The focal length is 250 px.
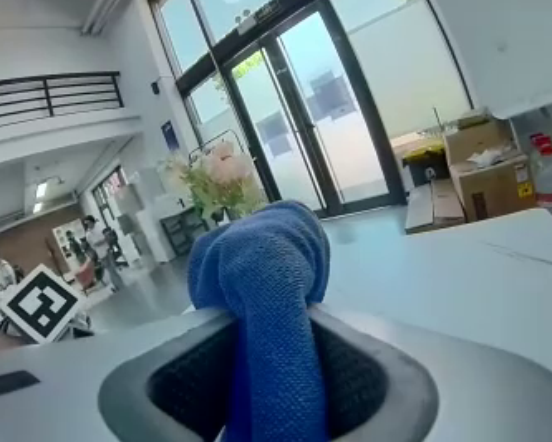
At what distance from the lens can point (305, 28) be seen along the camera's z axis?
7.359ft

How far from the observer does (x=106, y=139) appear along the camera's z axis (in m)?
3.491

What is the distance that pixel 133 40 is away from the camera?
3.148 metres

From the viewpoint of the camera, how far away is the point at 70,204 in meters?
5.513

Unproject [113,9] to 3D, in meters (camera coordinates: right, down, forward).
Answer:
(-2.887, -3.577, 2.918)

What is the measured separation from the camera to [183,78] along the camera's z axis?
10.660ft

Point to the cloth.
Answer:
[266, 323]

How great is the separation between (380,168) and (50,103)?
4780mm

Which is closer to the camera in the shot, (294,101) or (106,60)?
(294,101)

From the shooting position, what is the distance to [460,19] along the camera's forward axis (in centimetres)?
132.8

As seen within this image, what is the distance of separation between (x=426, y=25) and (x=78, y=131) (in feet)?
15.341

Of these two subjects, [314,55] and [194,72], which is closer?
[314,55]

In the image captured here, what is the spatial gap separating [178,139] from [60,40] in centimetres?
300.4

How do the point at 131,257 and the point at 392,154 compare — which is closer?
the point at 392,154

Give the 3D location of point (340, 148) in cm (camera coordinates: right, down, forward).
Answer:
(72.6, -80.1, 265.1)

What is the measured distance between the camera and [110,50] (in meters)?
3.510

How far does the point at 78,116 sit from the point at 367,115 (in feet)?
13.272

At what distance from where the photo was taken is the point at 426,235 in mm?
444
